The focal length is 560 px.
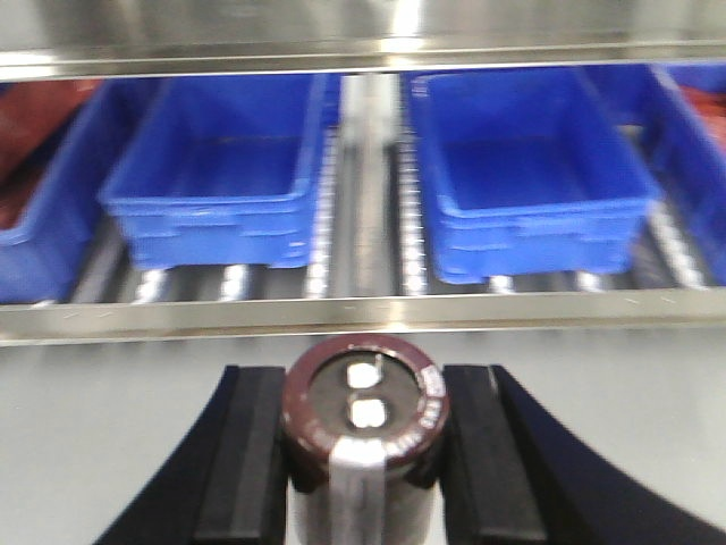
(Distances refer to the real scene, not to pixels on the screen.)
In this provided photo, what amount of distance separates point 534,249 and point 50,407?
2.907 ft

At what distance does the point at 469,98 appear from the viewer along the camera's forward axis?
1.21 metres

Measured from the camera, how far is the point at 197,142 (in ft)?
4.26

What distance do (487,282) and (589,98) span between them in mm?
417

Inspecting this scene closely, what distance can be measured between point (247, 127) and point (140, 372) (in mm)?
588

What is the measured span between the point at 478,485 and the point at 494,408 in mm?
17

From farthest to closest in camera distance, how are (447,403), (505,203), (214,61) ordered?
(505,203)
(214,61)
(447,403)

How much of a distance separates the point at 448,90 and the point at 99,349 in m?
0.88

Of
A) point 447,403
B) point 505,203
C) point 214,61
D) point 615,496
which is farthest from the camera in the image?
point 505,203

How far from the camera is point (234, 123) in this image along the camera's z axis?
1286 mm

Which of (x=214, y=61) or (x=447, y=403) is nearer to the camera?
(x=447, y=403)

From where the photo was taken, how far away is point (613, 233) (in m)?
0.94

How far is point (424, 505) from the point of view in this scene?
0.347ft

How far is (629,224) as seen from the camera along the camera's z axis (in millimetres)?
928

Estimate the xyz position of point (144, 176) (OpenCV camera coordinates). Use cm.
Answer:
(-40.8, -15.4, 107.4)

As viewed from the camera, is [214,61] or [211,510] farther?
[214,61]

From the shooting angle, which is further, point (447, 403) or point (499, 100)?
point (499, 100)

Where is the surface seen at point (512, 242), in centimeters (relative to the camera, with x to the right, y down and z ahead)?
(25.1, -2.6, 94.9)

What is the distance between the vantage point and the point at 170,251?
103.2 centimetres

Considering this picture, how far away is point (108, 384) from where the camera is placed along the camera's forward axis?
1.02 meters

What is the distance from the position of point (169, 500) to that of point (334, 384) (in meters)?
0.03

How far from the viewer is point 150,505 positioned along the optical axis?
0.07 meters

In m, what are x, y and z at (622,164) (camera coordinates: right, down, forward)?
(0.443, -0.161, 0.974)
